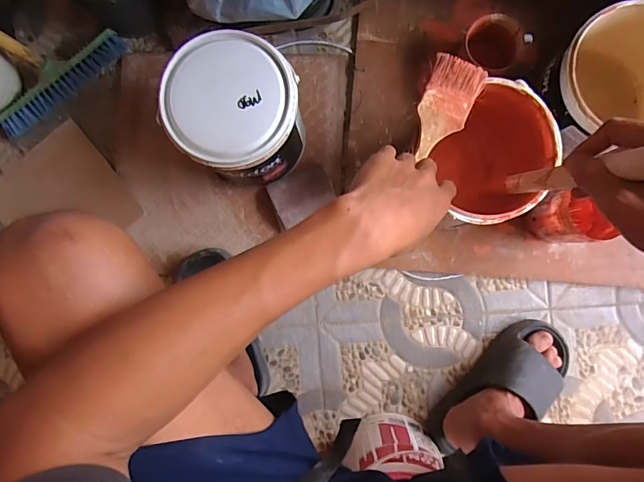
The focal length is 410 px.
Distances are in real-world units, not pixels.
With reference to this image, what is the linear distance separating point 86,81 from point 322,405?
69.3cm

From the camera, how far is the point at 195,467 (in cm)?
33.0

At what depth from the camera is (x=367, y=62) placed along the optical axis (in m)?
0.709

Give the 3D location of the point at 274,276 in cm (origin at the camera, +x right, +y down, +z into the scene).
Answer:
(-3.1, 2.3, 26.4)

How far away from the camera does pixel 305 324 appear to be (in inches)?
27.84

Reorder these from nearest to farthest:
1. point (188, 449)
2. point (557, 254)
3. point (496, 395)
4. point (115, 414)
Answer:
point (115, 414)
point (188, 449)
point (496, 395)
point (557, 254)

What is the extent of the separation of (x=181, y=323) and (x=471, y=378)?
0.595 meters

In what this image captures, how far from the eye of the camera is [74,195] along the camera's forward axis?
2.408 feet

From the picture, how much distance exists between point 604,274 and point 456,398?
32.4 centimetres

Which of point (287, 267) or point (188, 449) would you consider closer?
point (287, 267)

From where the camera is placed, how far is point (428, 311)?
70.2cm

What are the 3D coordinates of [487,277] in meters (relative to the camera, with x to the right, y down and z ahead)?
(0.282, 0.062, 0.698)

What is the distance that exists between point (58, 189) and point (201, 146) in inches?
15.22

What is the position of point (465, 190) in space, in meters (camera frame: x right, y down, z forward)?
(0.237, -0.083, 0.673)

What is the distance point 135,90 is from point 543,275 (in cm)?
77.3

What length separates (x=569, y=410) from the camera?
688 mm

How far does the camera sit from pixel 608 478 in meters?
0.380

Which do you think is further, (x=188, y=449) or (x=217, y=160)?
(x=217, y=160)

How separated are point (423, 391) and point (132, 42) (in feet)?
2.602

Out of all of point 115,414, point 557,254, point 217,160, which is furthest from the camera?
point 557,254

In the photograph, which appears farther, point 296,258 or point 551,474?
point 551,474

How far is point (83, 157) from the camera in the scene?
72.5 centimetres

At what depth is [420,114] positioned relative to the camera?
505 millimetres
